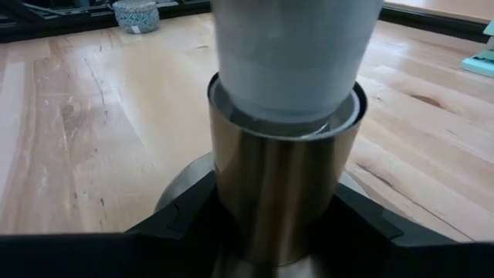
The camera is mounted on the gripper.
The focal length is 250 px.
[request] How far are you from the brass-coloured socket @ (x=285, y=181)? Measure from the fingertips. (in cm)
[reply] around 4.8cm
